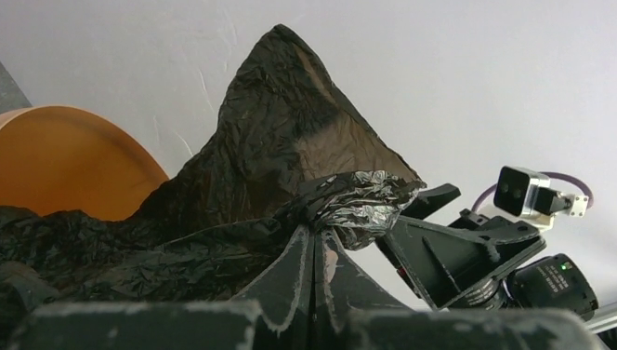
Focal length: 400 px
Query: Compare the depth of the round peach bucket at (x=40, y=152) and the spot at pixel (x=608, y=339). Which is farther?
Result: spot at pixel (x=608, y=339)
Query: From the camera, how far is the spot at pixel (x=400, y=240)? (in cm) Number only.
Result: 29.0
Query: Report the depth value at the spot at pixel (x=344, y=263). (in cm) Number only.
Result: 9.7
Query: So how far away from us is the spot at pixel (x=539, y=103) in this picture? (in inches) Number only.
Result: 26.1
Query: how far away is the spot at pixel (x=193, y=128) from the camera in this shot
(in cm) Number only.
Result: 68.0
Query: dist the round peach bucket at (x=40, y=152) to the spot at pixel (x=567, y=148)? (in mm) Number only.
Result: 763
